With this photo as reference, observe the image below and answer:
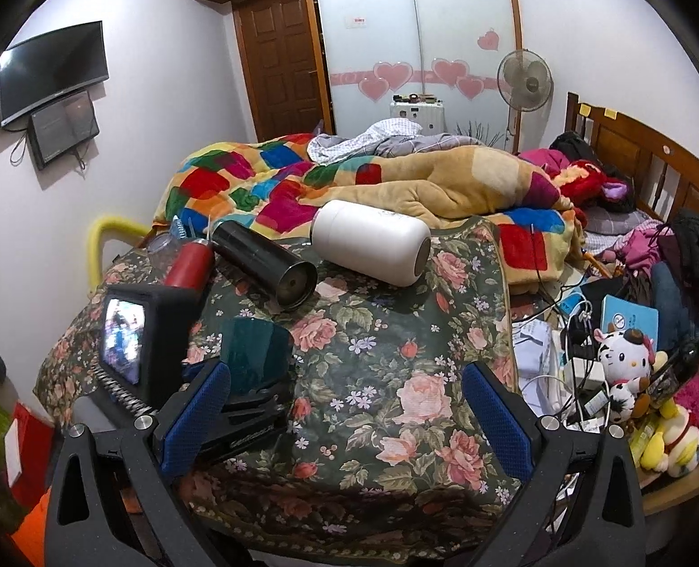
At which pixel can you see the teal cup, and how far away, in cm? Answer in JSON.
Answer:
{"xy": [253, 353], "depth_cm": 22.6}

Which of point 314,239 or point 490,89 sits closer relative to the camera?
point 314,239

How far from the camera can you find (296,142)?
105.7cm

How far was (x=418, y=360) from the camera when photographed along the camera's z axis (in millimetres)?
272

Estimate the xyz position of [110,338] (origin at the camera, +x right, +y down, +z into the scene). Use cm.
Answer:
(-14.2, 3.2, 11.6)

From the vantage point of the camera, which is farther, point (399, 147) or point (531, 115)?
point (531, 115)

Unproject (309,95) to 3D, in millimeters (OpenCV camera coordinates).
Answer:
(-385, -1860, 2268)

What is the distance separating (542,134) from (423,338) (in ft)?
6.565

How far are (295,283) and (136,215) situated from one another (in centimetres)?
161.1

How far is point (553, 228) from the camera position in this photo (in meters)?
0.511

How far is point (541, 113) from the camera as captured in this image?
130.3cm

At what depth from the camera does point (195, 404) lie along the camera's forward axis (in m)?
0.080

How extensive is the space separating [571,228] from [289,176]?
0.842m

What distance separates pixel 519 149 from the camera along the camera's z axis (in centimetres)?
174.1

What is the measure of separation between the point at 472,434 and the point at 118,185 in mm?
1829

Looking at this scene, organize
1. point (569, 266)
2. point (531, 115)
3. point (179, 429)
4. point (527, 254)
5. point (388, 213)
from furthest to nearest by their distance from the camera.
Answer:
point (531, 115), point (569, 266), point (527, 254), point (388, 213), point (179, 429)

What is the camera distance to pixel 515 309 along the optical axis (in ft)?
1.648

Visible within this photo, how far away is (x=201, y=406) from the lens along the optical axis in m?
0.084
